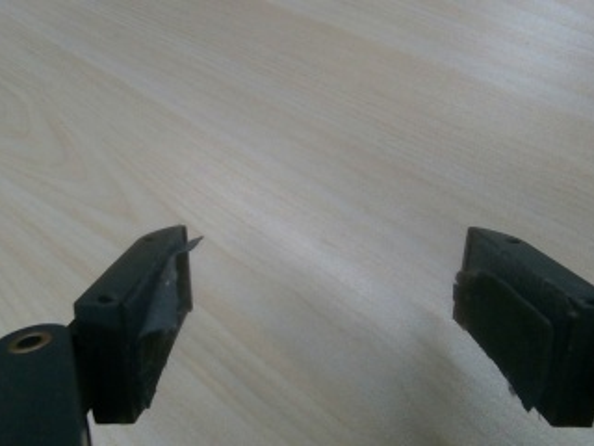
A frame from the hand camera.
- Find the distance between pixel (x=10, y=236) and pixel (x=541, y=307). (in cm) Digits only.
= 18.3
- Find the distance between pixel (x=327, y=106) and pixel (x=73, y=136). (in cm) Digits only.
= 11.6
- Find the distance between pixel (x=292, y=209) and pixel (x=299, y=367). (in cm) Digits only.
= 5.6
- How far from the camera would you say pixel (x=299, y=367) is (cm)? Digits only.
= 12.6
